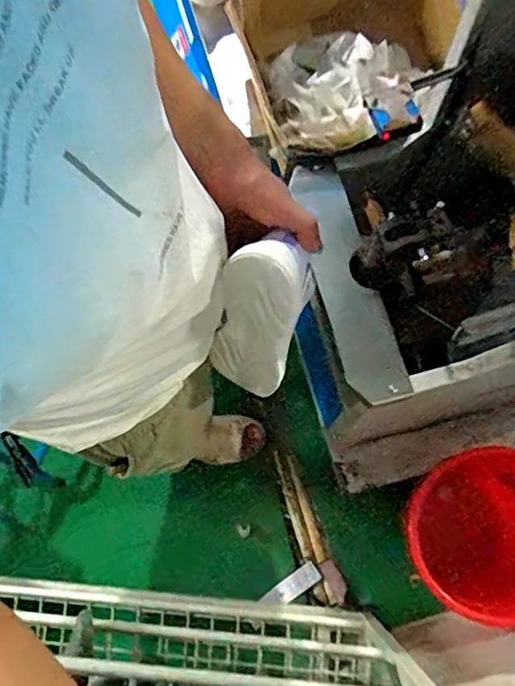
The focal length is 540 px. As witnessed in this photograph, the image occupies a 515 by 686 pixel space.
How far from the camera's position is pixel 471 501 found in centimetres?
121.2

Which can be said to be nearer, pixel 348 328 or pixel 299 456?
pixel 348 328

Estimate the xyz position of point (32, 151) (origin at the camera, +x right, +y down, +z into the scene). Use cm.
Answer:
(-11.5, -9.8, 27.8)

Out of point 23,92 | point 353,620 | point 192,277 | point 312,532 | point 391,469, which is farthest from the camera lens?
point 312,532

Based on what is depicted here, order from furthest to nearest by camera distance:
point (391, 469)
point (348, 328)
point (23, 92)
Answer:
1. point (391, 469)
2. point (348, 328)
3. point (23, 92)

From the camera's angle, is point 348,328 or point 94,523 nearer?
point 348,328

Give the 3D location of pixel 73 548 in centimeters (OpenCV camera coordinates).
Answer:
(-45.4, 50.6, 134.1)

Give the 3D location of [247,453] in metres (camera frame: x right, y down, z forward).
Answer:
(-0.028, 0.304, 1.494)

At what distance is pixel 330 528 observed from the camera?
56.05 inches

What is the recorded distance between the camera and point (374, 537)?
4.535 ft

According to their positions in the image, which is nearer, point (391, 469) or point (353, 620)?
point (353, 620)

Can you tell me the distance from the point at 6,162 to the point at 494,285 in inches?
26.97

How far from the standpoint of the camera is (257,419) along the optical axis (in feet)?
4.938

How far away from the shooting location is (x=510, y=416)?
1370 mm

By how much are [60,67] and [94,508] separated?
52.36 inches

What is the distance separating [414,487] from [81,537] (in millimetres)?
826

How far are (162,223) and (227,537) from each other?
3.970 ft

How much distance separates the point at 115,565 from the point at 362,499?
64.7 centimetres

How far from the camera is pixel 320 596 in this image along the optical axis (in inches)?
53.51

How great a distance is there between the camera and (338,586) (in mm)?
1365

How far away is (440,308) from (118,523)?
40.15 inches

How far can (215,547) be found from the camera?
56.62 inches

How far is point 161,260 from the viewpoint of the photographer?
41.8 cm
